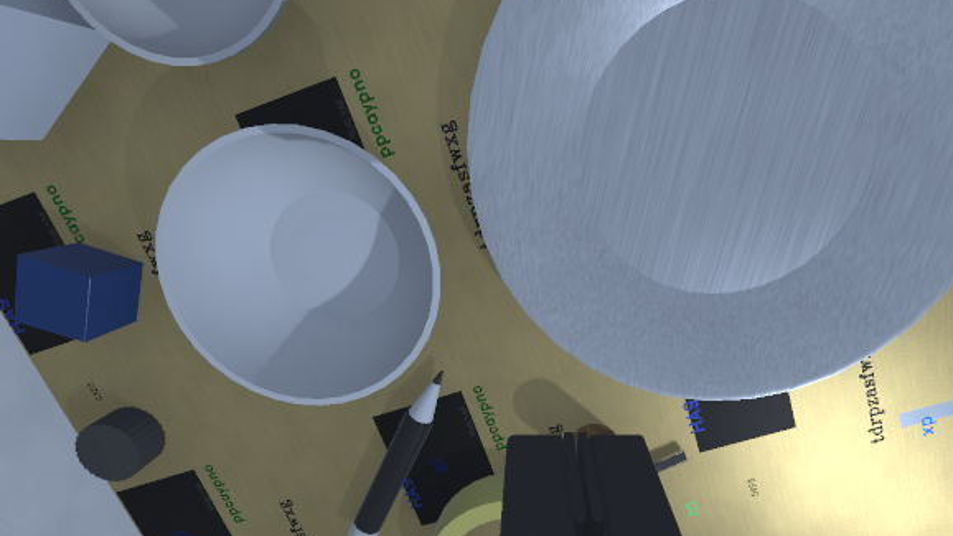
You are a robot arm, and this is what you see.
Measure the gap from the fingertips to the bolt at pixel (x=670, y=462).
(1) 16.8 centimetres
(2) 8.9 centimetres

(1)

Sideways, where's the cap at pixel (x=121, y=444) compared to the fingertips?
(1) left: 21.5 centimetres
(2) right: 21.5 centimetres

(1)

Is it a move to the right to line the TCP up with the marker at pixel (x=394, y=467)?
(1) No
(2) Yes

(1)

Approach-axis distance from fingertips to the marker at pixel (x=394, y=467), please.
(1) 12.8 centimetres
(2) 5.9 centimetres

(1)

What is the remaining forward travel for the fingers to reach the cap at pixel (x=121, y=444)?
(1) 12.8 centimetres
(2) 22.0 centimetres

(1)

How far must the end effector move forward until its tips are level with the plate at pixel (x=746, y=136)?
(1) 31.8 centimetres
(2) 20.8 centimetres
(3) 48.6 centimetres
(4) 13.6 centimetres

(4)

